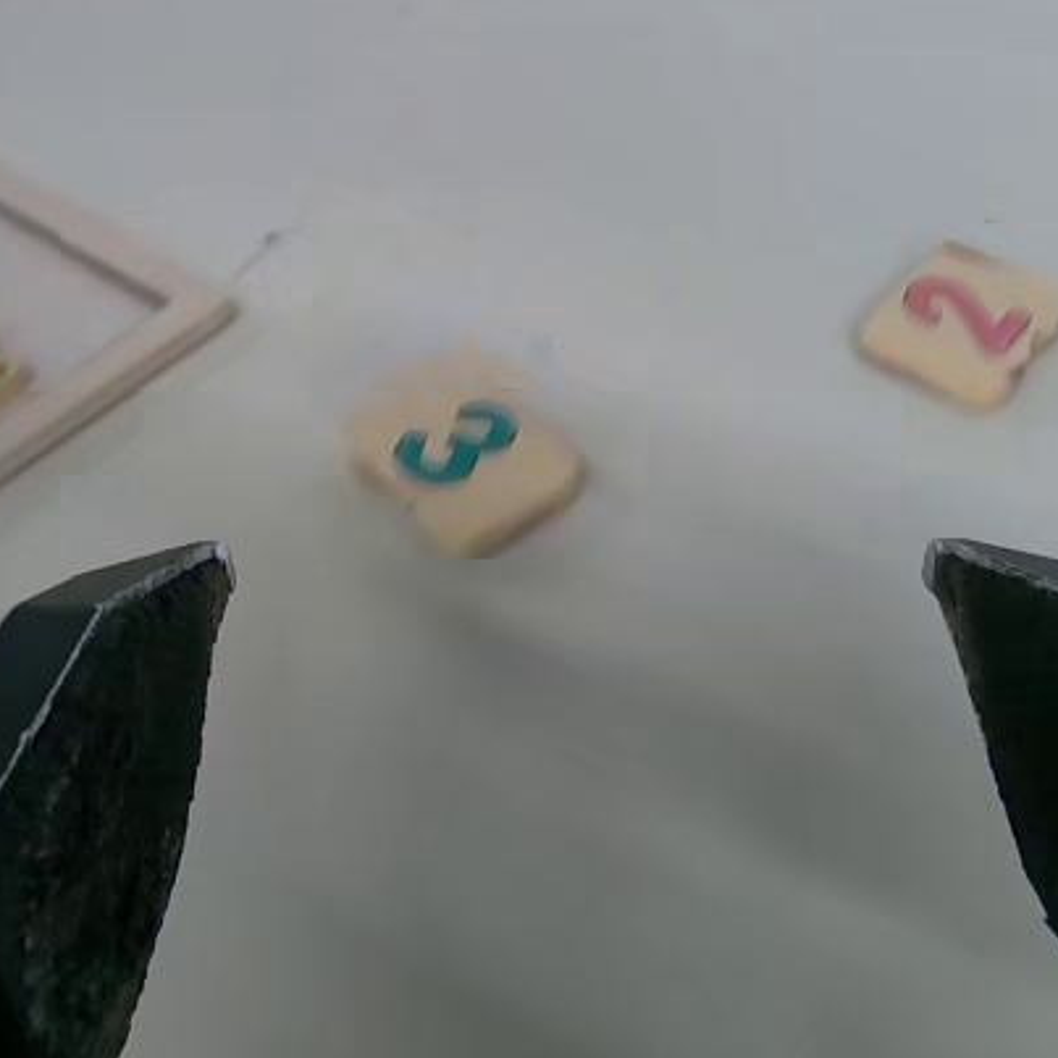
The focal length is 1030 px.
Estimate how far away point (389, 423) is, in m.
0.175
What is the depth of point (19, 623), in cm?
7.4
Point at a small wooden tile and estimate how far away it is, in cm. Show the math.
Pixel: (967, 321)
Edge pixels: (909, 280), (1023, 369)
Size in the image = √((1023 − 909)² + (369 − 280)²) = 145 px
True size ≈ 2.7 cm
Depth = focal length × true size / size in the image = 1030 × 2.7 / 145 = 19.2 cm
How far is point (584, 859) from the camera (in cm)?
12.4
